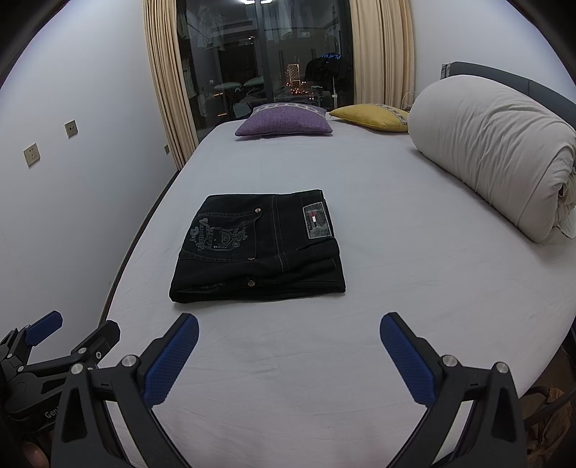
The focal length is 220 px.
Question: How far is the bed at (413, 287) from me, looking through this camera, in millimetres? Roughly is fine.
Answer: 314 mm

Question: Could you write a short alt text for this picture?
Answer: Robot grippers with blue-padded fingers reach over a bed where a dark garment lies folded, with cushions by a curtained window.

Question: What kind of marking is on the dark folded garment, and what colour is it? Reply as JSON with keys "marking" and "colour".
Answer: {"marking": "stitched decorative design", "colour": "grey"}

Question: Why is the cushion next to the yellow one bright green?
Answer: It isn't green; the cushion next to the yellow one is purple.

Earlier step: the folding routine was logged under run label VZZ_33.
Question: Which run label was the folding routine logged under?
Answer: The folding routine was logged under run label VZZ_33.

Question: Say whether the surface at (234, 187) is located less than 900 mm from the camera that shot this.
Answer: yes

